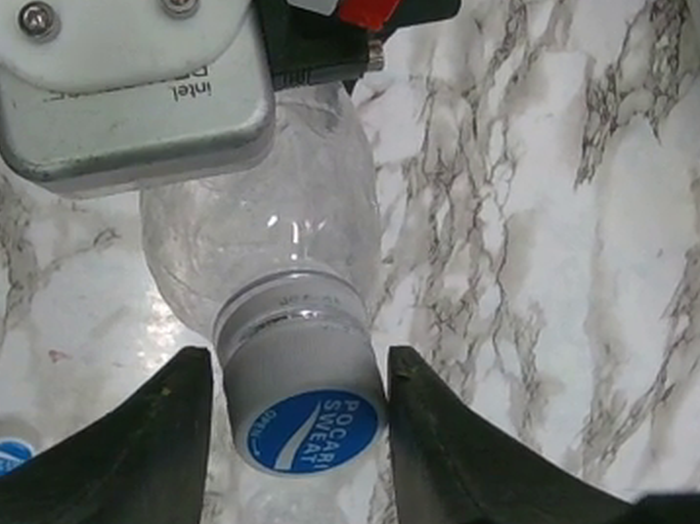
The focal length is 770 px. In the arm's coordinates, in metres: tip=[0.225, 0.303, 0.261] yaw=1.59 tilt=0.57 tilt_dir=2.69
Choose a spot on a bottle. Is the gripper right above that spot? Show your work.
Bottle: at (261, 255)
Where the gripper would land: (298, 361)
Offset right in the picture ≈ -0.004 m
Offset up in the picture ≈ 0.017 m
Picture right, in the arm's axes = (cos(yaw), sin(yaw)) = (cos(1.59), sin(1.59)) = (-0.019, 1.000)
Picture up, in the arm's axes = (-sin(yaw), cos(yaw)) = (-1.000, -0.019)
Move = offset right × picture right + offset up × picture up = -0.004 × (-0.019, 1.000) + 0.017 × (-1.000, -0.019) = (-0.017, -0.004) m
Goal = tip + move = (0.225, 0.303) + (-0.017, -0.004) = (0.208, 0.299) m
Length of the move = √((-0.017)² + (-0.004)²) = 0.017 m
Lined up (within 0.02 m)? 0.017 < 0.02, so yes
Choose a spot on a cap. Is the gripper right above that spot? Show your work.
Cap: at (306, 392)
Where the gripper would land: (298, 361)
Offset right in the picture ≈ -0.002 m
Offset up in the picture ≈ 0.003 m
Picture right, in the arm's axes = (cos(yaw), sin(yaw)) = (cos(1.59), sin(1.59)) = (-0.019, 1.000)
Picture up, in the arm's axes = (-sin(yaw), cos(yaw)) = (-1.000, -0.019)
Move = offset right × picture right + offset up × picture up = -0.002 × (-0.019, 1.000) + 0.003 × (-1.000, -0.019) = (-0.003, -0.002) m
Goal = tip + move = (0.225, 0.303) + (-0.003, -0.002) = (0.222, 0.301) m
Length of the move = √((-0.003)² + (-0.002)²) = 0.004 m
Lined up (within 0.02 m)? 0.004 < 0.02, so yes
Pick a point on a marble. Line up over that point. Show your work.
Marble: at (573, 274)
Where the gripper would land: (298, 361)
Offset right in the picture ≈ 0.231 m
Offset up in the picture ≈ -0.106 m, after correcting for the viewing angle (in raw pixels, the point is above the landing spot)
Picture right, in the arm's axes = (cos(yaw), sin(yaw)) = (cos(1.59), sin(1.59)) = (-0.019, 1.000)
Picture up, in the arm's axes = (-sin(yaw), cos(yaw)) = (-1.000, -0.019)
Move = offset right × picture right + offset up × picture up = 0.231 × (-0.019, 1.000) + (-0.106) × (-1.000, -0.019) = (0.102, 0.233) m
Goal = tip + move = (0.225, 0.303) + (0.102, 0.233) = (0.327, 0.536) m
Length of the move = √(0.102² + 0.233²) = 0.254 m
Lined up already (within 0.02 m)? 0.254 ≥ 0.02, so no
